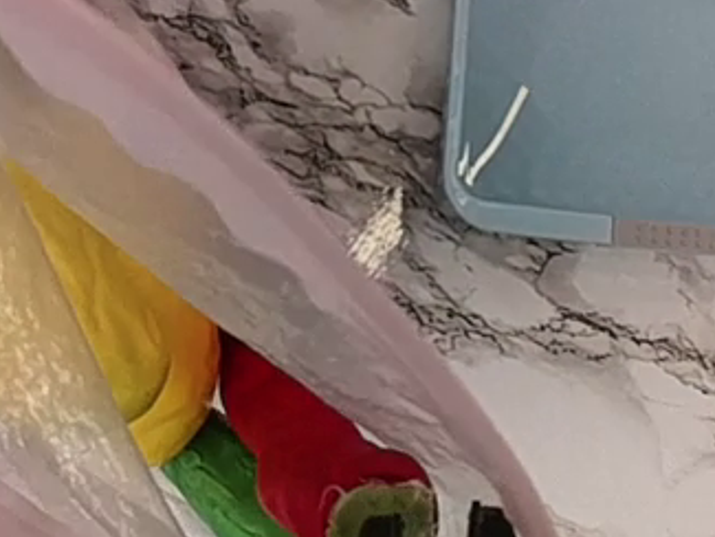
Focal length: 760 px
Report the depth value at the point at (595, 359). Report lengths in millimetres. It's roughly 353 mm from the lens.
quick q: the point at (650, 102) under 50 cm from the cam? Yep.
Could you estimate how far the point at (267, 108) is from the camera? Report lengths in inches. About 13.8 in from the camera.
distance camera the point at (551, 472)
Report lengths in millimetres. It's roughly 350 mm from the lens.
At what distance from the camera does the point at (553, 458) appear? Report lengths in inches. 13.8 in.
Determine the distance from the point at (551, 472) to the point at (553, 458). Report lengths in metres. Best guess: 0.007 m.
